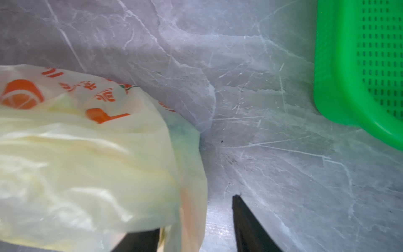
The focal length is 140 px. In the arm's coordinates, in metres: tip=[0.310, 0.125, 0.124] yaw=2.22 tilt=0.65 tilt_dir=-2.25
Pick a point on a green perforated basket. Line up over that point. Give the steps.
Green perforated basket: pixel (359, 65)
Going straight down, the gripper lands at: (209, 171)
Offset right in the image ≈ 0.116 m
Offset up in the image ≈ 0.087 m
Image right, in the arm's axes = (cos(yaw), sin(yaw)) = (cos(2.22), sin(2.22)) = (-0.605, 0.797)
Image up, in the arm's axes = (-sin(yaw), cos(yaw)) = (-0.797, -0.605)
Move = offset right × image right + offset up × image up = 0.116 × (-0.605, 0.797) + 0.087 × (-0.797, -0.605) = (-0.140, 0.040) m
Target = tip + move = (0.310, 0.125) + (-0.140, 0.040) = (0.170, 0.165) m
Length of the move = √((-0.140)² + 0.040²) = 0.146 m
Lined up before moving (within 0.02 m)? 0.146 ≥ 0.02, so no
